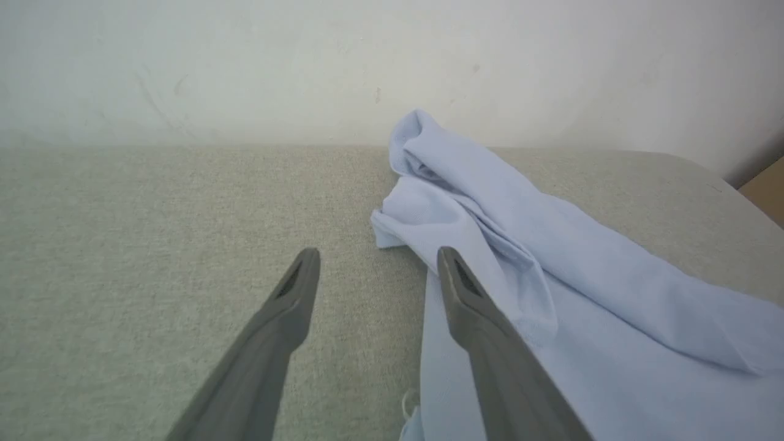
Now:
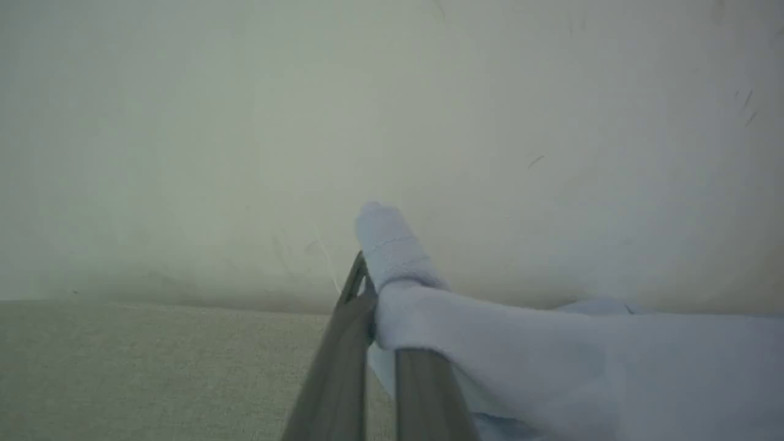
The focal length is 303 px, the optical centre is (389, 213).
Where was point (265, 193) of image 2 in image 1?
[114, 30]
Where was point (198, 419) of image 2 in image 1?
[67, 192]
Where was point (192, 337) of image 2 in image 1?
[58, 152]
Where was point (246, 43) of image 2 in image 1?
out of view
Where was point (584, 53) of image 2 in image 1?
out of view
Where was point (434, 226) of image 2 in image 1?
[295, 54]
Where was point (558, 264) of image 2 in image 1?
[419, 90]
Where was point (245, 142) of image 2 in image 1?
out of view
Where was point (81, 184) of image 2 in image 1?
out of view
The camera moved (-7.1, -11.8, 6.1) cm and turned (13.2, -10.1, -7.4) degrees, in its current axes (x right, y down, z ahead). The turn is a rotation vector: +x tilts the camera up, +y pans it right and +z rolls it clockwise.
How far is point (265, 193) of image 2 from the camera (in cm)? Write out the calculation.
In image 1: (114, 30)
Lens distortion: too large to triangulate
Estimated depth ~ 30.2 cm
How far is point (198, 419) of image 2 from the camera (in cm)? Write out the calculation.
In image 1: (67, 192)
Lens distortion: too large to triangulate
Estimated depth ~ 18.2 cm
